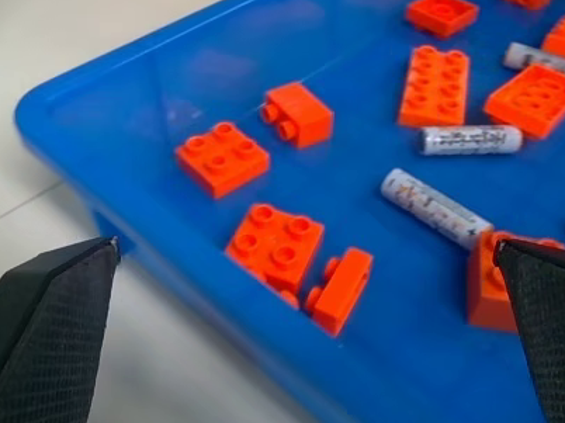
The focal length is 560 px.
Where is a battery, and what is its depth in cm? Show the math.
Location: (412, 194)
Opposite edges: (384, 178), (478, 236)
Size in the image = √((478 - 384)² + (236 - 178)²) = 110 px
Physical size ≈ 4.5 cm
Depth = focal length · physical size / size in the image = 560 · 4.5 / 110 = 22.9 cm
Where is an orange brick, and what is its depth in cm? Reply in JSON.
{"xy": [540, 96], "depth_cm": 27.5}
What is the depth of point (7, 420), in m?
0.061
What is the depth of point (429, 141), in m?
0.254
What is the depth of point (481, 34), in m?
0.336
